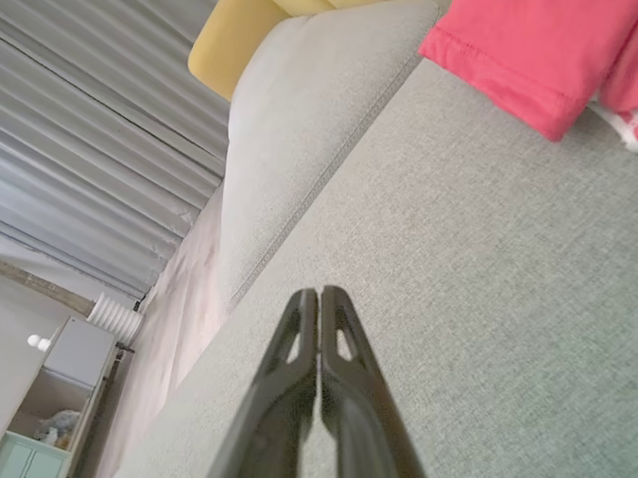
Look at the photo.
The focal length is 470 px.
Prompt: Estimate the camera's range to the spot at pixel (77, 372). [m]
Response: Approx. 2.736 meters.

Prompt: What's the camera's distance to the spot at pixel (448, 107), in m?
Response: Approx. 0.308 meters.

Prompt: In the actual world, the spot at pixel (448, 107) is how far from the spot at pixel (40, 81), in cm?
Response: Approx. 402.5 centimeters.

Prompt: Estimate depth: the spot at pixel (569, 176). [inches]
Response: Approx. 7.6 inches.

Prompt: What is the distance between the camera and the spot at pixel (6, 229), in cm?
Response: Approx. 389.0 centimeters.

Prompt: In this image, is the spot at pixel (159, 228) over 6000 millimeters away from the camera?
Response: No.

